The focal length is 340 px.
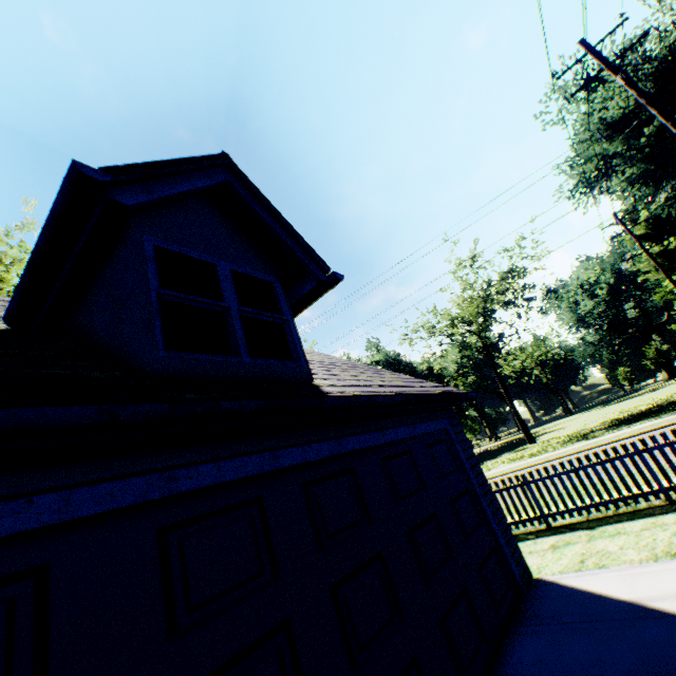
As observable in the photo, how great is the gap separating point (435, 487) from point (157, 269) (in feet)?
16.1

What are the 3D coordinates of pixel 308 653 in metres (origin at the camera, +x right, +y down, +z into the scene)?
(-0.22, 2.44, 2.62)

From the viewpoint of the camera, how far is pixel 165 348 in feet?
10.6

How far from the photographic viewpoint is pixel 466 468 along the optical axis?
6297mm

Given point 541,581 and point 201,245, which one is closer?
point 201,245

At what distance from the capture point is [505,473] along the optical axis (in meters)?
20.1

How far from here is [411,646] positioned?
3.37 meters

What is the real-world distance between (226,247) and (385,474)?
3731 mm

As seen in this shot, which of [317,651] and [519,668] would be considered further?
[519,668]

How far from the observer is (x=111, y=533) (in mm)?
2102

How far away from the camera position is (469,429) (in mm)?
69625

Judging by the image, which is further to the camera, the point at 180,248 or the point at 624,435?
the point at 624,435

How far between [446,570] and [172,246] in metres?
5.28

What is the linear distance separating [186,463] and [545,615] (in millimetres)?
5507

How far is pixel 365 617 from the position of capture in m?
3.15

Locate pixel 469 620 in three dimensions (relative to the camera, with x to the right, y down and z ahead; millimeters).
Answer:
(1647, 3540, 4234)

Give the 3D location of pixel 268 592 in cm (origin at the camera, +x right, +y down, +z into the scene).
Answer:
(-54, 197, 262)

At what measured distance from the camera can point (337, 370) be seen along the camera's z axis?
21.7 ft

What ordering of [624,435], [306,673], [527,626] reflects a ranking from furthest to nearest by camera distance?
[624,435]
[527,626]
[306,673]

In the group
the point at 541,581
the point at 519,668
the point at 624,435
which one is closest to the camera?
the point at 519,668

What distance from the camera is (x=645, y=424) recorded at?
18.7 metres

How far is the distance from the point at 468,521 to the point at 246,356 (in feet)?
14.7

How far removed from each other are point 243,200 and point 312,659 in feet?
16.3
